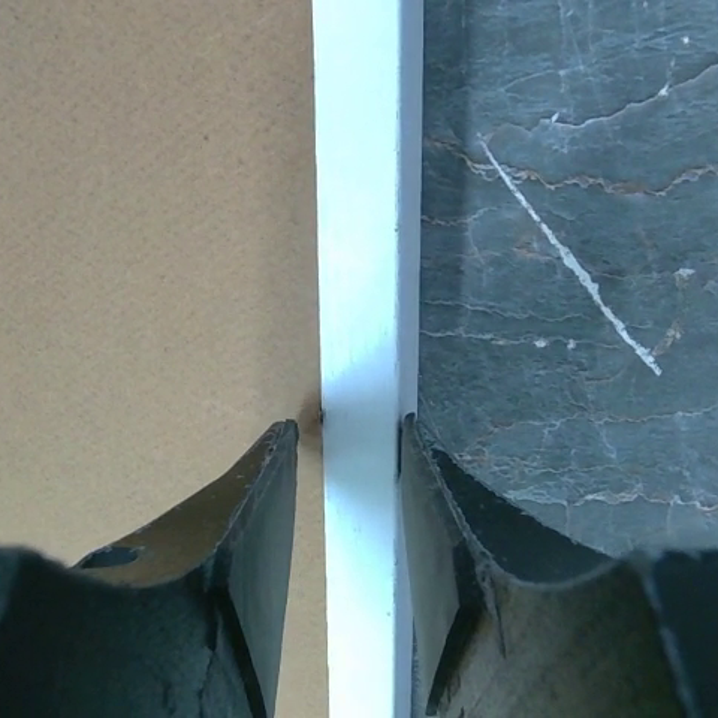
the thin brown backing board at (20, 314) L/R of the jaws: Left
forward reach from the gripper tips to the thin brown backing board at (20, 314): 4 cm
